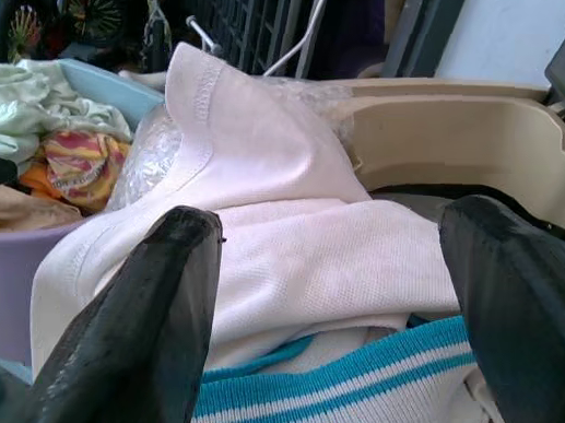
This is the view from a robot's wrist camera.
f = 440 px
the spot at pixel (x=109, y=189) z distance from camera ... 606 mm
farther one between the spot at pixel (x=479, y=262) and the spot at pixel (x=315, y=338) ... the spot at pixel (x=315, y=338)
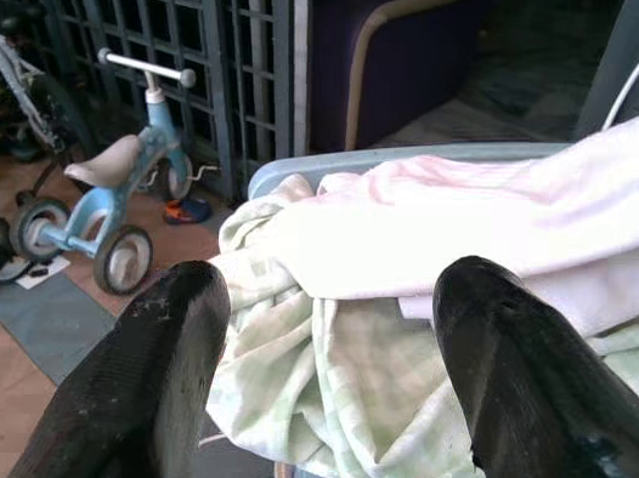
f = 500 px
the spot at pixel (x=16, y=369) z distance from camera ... 987 mm
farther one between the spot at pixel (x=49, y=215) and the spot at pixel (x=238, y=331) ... the spot at pixel (x=49, y=215)
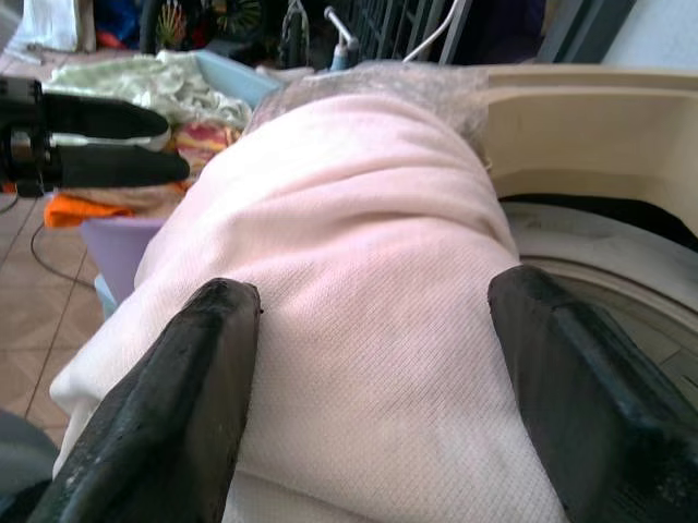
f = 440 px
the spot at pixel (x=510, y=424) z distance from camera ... 83 mm
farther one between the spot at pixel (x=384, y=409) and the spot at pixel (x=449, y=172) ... the spot at pixel (x=449, y=172)
